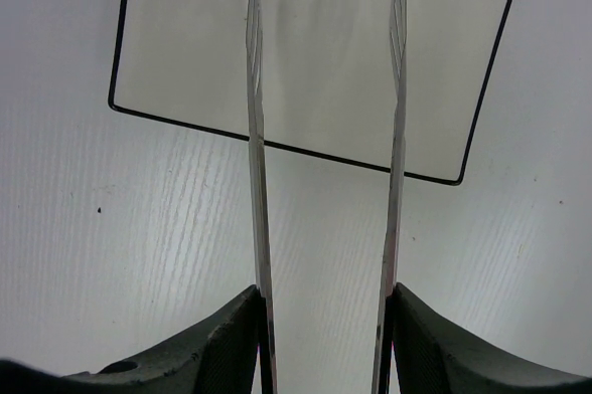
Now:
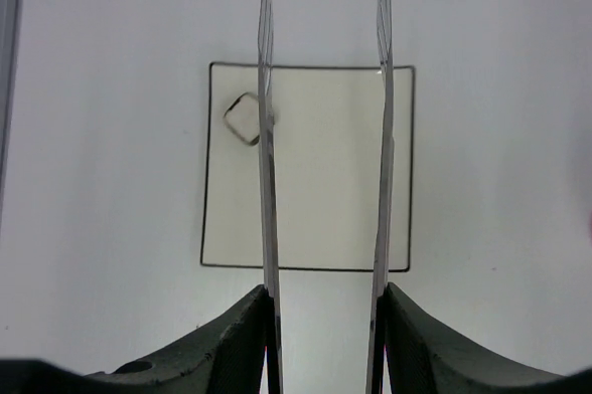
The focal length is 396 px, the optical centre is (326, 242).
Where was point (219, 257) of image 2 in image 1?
[147, 100]
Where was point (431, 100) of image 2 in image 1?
out of view
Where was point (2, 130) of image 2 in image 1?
out of view
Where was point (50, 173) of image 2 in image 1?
out of view
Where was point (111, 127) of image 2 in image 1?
out of view
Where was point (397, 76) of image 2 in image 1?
out of view
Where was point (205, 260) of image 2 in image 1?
[120, 100]
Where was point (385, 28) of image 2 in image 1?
out of view
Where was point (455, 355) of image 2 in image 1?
on the gripper
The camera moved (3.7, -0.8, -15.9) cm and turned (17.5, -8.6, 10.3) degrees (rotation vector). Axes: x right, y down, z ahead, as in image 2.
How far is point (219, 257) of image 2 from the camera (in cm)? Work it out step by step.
Same point in image 1: (147, 100)
Lens distortion: small
Without the rotation = (147, 100) rotated by (-17.5, 8.6, -10.3) degrees = (211, 255)
Shift in x = 211 - 219 = -8 px, too small to triangulate
Depth by eye ~ 41.5 cm
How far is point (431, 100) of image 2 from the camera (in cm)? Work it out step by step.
Same point in image 1: out of view, so can't triangulate
Depth by eye ~ 43.1 cm
